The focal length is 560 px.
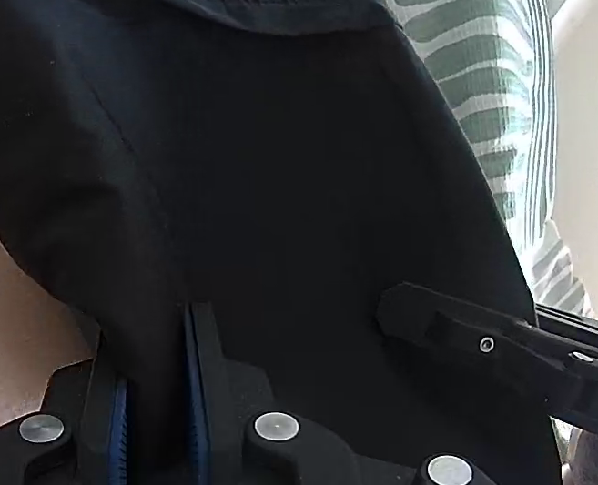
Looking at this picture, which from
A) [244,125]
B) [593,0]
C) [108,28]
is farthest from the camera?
[593,0]

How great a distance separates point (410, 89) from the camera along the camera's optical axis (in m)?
0.212

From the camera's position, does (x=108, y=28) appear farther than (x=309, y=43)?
No

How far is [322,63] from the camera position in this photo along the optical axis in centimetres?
20.0

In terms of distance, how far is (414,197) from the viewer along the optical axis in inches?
8.10

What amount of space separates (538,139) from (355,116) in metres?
0.793

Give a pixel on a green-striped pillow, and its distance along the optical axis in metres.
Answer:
(489, 26), 0.579 metres

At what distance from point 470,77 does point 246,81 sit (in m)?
0.480

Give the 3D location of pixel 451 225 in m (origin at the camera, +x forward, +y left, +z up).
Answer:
(0.206, -0.057, 0.005)

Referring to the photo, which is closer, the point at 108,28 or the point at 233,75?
the point at 108,28

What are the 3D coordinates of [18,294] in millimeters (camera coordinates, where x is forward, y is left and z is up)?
(293, 157, -33)

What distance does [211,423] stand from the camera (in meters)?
0.085

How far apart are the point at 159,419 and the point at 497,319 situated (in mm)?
114

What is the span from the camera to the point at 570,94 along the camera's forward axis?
3.965 feet

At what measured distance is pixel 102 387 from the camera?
0.093m

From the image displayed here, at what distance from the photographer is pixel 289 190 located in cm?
18.5

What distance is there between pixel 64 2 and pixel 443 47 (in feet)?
1.748

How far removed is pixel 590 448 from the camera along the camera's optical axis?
18.1cm
